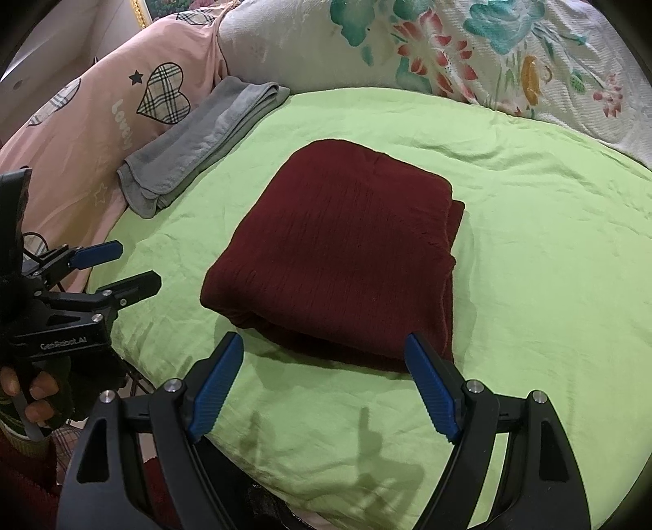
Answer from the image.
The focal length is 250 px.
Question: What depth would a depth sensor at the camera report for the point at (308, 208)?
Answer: 22.4 cm.

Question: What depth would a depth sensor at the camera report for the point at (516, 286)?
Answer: 19.6 cm.

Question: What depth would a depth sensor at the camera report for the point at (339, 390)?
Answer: 19.4 cm.

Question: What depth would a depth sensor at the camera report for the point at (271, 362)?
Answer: 21.9 cm.

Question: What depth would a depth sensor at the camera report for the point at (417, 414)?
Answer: 16.5 cm.

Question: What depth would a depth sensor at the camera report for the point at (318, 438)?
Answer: 17.4 cm.

